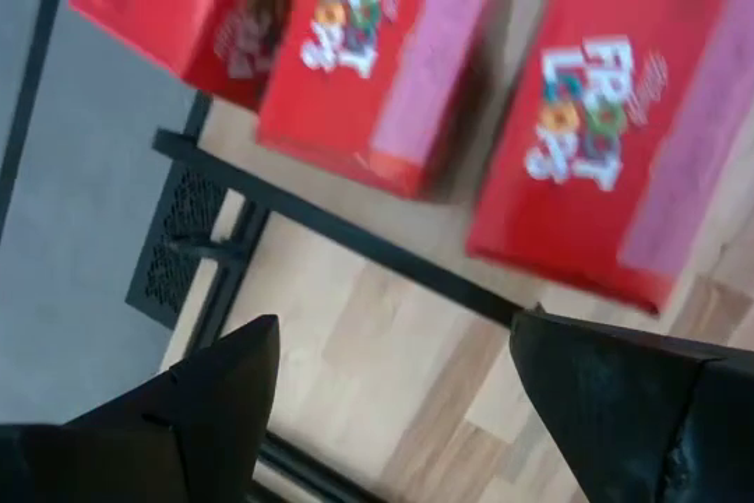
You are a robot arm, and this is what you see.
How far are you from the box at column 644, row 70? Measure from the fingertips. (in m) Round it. approx. 0.08 m
